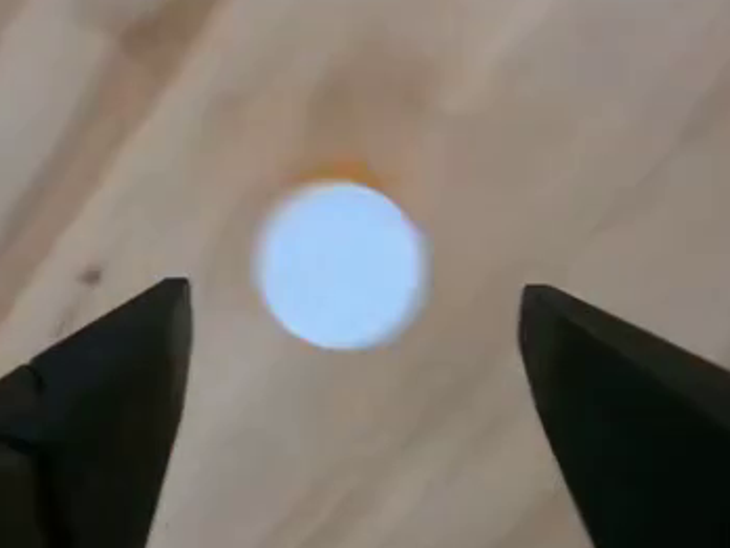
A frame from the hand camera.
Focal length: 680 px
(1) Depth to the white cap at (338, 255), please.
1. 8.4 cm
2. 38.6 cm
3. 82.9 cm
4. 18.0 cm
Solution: 4.
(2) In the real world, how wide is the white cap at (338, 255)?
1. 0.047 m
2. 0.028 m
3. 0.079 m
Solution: 1.
